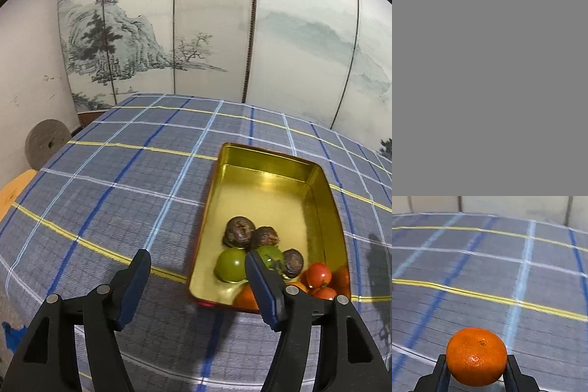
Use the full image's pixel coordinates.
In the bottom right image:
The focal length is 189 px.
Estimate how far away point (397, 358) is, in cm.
19.3
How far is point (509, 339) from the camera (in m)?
0.207
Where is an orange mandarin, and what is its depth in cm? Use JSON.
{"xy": [476, 357], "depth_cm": 9.9}
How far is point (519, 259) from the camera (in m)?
0.317
